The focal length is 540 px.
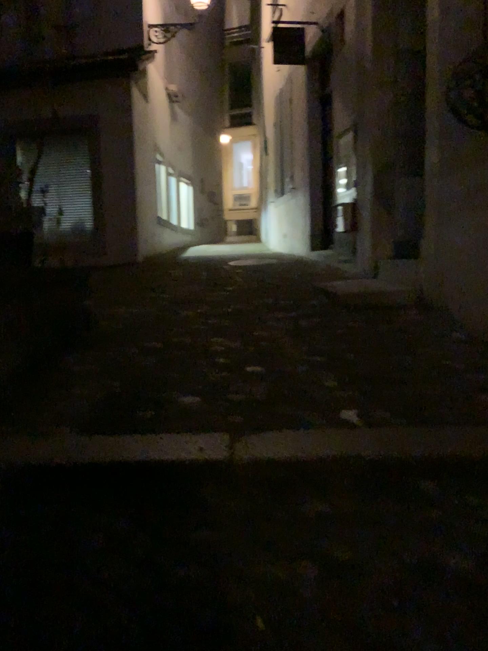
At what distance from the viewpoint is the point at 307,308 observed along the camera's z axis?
431cm

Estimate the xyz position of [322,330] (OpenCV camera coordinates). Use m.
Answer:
(0.55, 0.08, 3.69)

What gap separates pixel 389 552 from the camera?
1.65 meters

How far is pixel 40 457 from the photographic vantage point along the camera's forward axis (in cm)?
205

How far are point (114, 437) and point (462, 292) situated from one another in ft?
8.35

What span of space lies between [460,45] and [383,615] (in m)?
3.58

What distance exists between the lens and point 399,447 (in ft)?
7.04

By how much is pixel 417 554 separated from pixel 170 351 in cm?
197

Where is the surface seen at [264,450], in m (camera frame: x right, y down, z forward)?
(0.08, 0.51, 2.11)

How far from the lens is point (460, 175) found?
3.62 meters

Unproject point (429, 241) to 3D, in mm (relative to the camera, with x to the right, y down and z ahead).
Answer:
(1430, -588, 4141)

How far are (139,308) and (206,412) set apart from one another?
1985 millimetres

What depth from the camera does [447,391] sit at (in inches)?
106

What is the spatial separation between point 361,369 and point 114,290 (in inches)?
104

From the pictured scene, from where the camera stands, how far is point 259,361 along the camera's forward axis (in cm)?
312

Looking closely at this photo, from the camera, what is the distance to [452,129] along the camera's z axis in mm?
3691

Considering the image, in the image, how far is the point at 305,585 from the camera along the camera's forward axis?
152 centimetres
